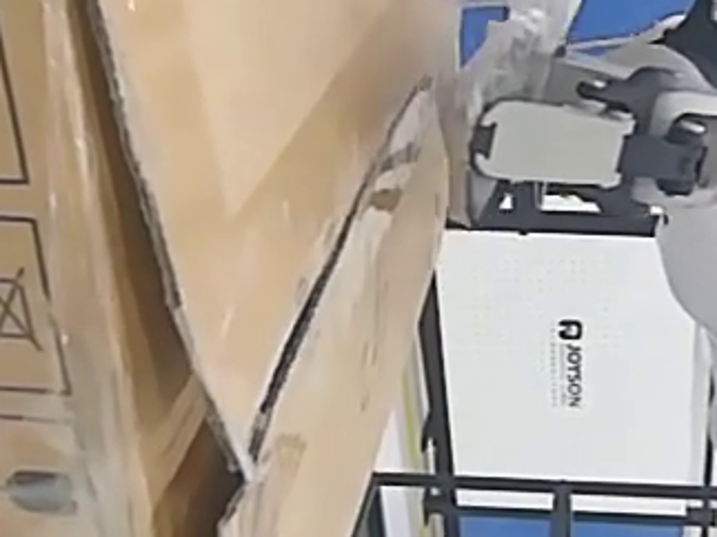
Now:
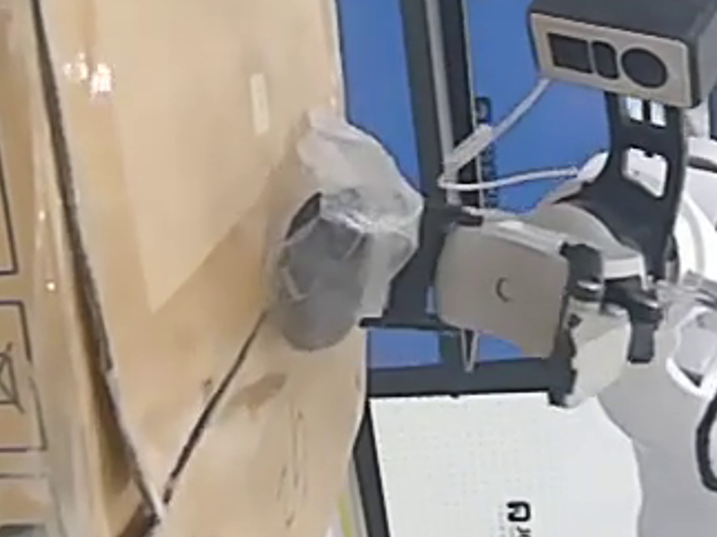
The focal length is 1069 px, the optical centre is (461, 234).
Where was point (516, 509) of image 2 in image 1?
[568, 327]
